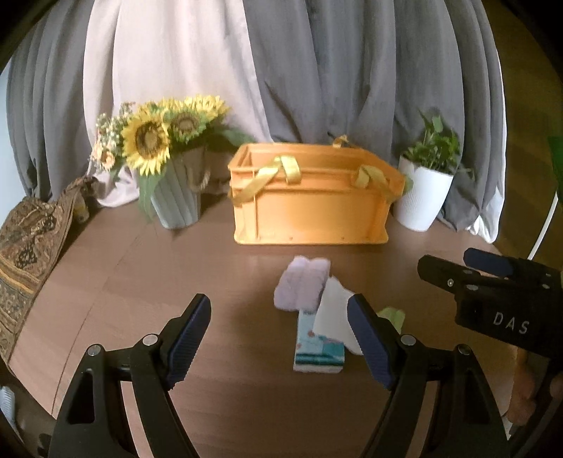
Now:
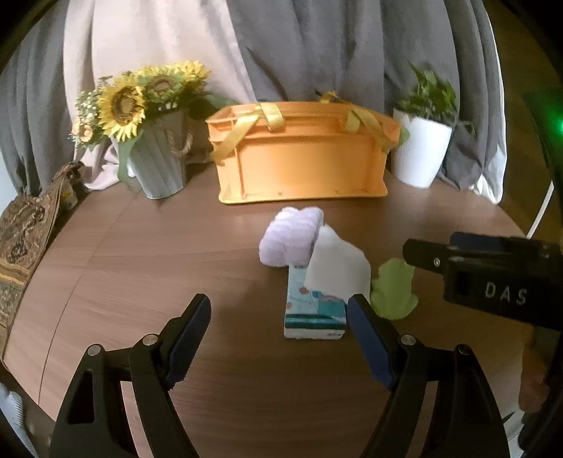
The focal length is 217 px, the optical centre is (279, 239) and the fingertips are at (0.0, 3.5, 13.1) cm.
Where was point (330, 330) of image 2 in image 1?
[331, 366]
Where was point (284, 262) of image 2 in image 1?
[294, 307]
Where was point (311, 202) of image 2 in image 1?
[319, 250]
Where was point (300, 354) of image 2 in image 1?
[306, 383]
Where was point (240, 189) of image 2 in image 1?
[254, 231]
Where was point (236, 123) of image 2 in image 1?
[257, 174]
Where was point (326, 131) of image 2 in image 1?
[337, 185]
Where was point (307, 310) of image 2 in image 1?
[313, 350]
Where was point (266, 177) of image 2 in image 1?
[279, 223]
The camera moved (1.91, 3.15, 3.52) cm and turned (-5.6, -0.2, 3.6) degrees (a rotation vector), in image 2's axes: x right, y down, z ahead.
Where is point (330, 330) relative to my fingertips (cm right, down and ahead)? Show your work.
Match in image 1: (331, 366)
Lens distortion: too large to triangulate
Estimated depth ≈ 16.5 cm
Right of the camera ≈ 4.2 cm
Down from the camera ≈ 7.5 cm
From the fingertips = (right, down, depth) − fingertips = (4.2, 7.5, 16.5) − (0.0, 3.5, 13.1) = (4.2, 4.0, 3.4) cm
Between the fingers? no
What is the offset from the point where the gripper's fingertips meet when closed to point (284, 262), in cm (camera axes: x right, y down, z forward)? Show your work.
Match in image 1: (294, 307)
Lens distortion: too large to triangulate
Estimated depth ≈ 22.1 cm
Right of the camera = (x − centre x) × depth ÷ focal length = (284 − 279) × 22.1 ÷ 217 = 0.5 cm
Down from the camera = (y − centre y) × depth ÷ focal length = (262 − 239) × 22.1 ÷ 217 = 2.3 cm
From the fingertips = (right, down, depth) − fingertips = (0.5, 2.3, 22.1) − (0.0, 3.5, 13.1) = (0.5, -1.2, 9.0) cm
Between the fingers? no
